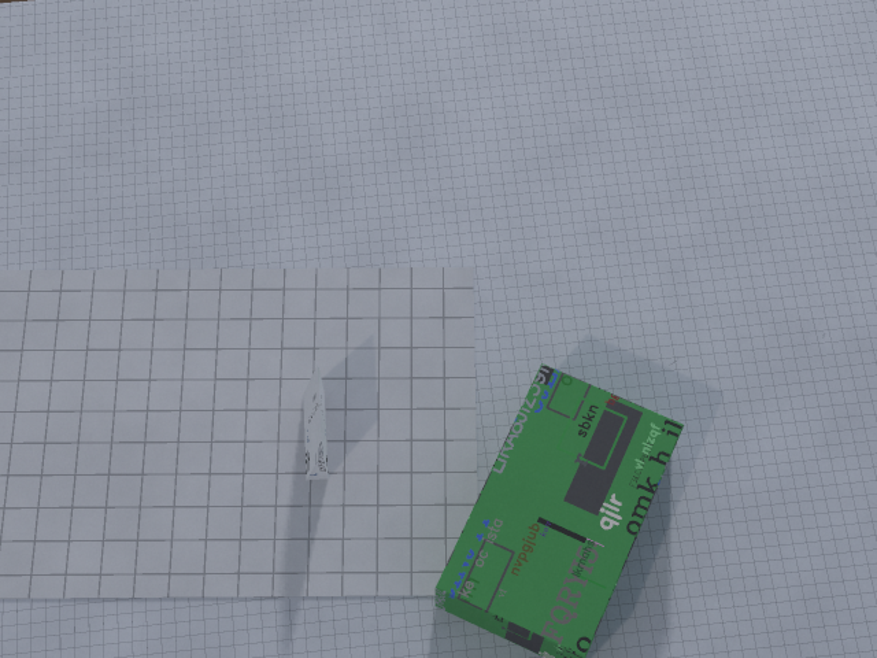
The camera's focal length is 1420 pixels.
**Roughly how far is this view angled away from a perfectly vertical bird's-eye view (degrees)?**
~23 deg.

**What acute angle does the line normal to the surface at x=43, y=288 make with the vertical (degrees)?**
~0 deg.

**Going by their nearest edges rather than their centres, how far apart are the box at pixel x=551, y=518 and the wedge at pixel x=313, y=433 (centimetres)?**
~9.0 centimeters.

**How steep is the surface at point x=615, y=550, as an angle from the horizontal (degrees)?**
~0 deg.

